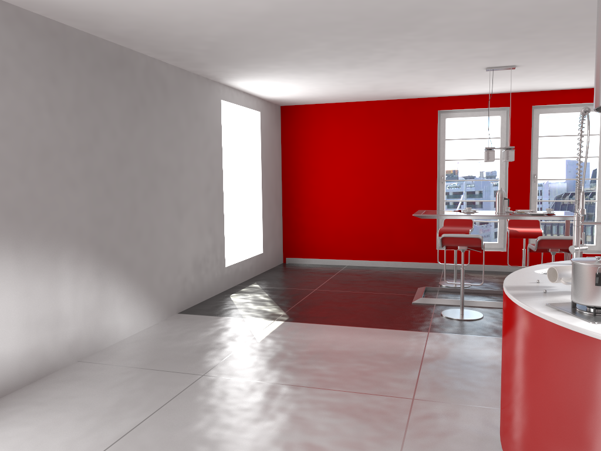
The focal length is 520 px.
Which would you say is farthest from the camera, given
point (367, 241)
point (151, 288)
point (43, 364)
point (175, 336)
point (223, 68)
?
point (367, 241)

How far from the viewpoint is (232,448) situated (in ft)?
9.04

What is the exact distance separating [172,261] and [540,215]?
385cm

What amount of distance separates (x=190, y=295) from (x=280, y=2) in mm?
3416

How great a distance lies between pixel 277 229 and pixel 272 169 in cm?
98

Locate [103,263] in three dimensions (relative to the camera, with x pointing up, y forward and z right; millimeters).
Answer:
(-324, 4387, -1665)

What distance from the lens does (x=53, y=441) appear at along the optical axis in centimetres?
286

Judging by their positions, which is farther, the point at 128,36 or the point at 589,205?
the point at 589,205

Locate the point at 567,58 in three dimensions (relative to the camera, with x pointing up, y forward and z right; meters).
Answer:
(1.71, 5.31, 2.72)

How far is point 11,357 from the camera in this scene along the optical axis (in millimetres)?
3510

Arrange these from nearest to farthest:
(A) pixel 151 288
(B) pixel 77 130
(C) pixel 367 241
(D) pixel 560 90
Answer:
(B) pixel 77 130, (A) pixel 151 288, (D) pixel 560 90, (C) pixel 367 241

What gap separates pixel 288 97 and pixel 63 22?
13.3ft

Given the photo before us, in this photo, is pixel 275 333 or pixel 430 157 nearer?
pixel 275 333

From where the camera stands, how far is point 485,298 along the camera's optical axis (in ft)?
19.9

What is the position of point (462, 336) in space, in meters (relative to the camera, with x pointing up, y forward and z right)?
(-0.99, 4.62, 1.44)

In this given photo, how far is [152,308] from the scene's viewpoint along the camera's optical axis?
5.10m

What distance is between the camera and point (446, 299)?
582 centimetres

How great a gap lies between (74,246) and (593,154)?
6841 millimetres

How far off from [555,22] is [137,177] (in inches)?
148

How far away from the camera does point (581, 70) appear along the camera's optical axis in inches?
235

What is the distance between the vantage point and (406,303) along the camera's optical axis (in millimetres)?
5863

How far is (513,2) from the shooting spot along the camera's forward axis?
3.58 meters

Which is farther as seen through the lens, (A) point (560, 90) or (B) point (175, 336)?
(A) point (560, 90)
